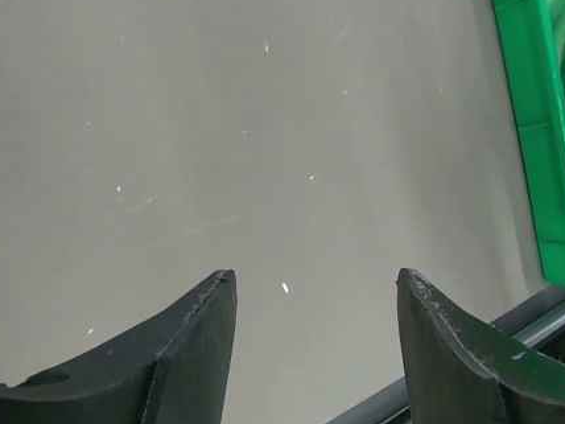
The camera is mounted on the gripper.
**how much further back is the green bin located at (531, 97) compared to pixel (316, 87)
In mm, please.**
Around 87 millimeters.

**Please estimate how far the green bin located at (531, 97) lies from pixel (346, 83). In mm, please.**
Around 210 millimeters.

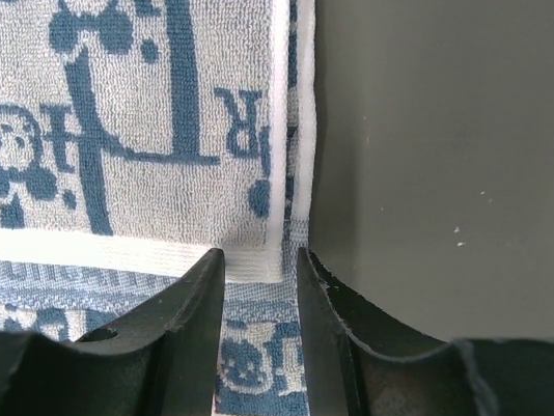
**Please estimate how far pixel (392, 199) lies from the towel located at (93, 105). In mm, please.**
Around 113 millimeters.

